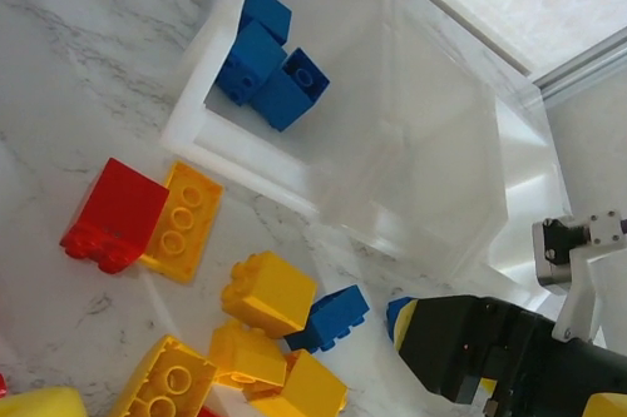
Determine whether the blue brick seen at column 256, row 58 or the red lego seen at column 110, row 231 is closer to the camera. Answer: the red lego
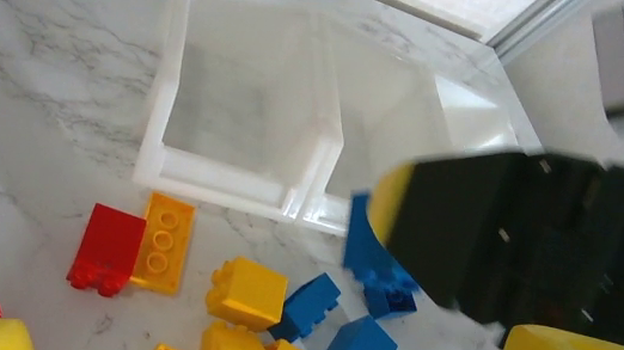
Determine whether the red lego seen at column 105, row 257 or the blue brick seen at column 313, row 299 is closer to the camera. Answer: the red lego
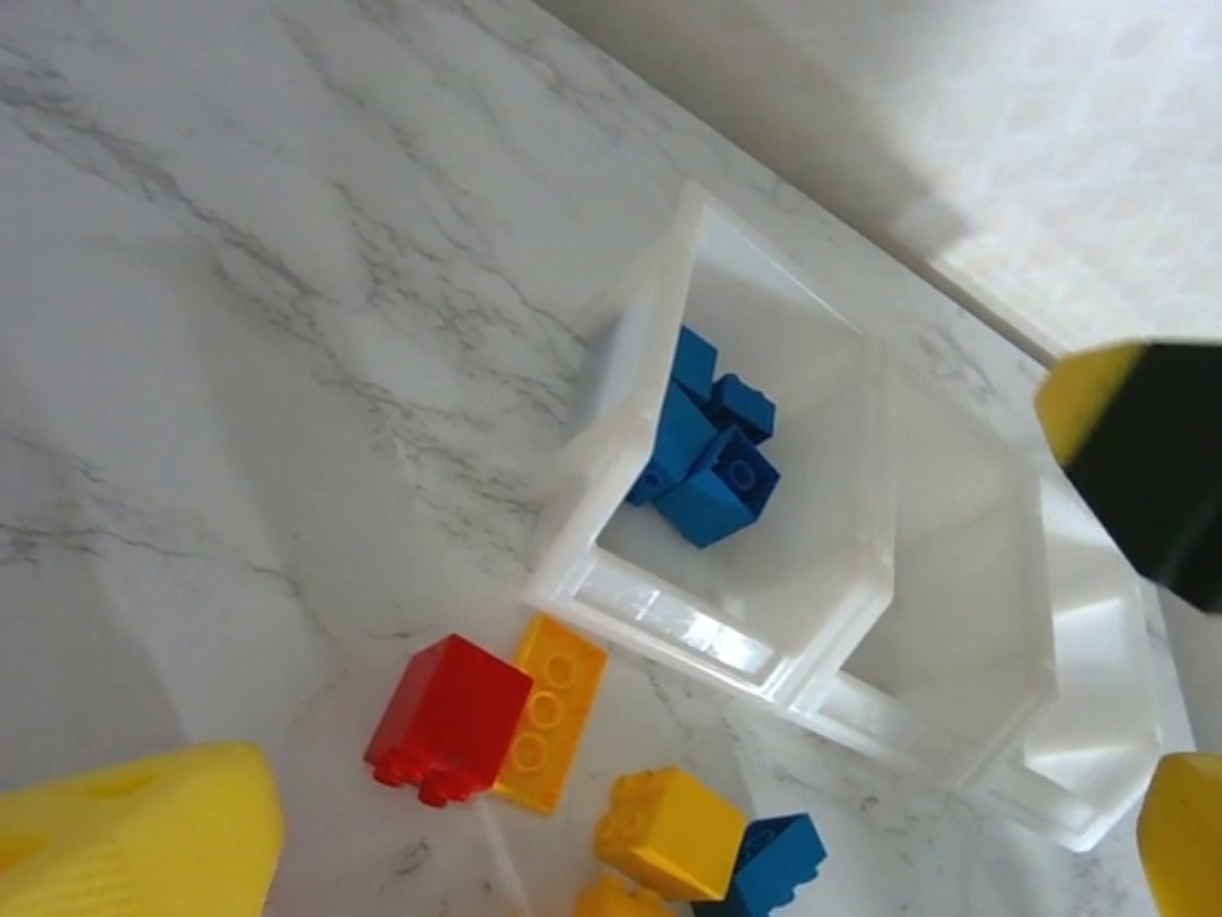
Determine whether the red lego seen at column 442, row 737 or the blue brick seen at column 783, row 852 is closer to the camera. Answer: the red lego
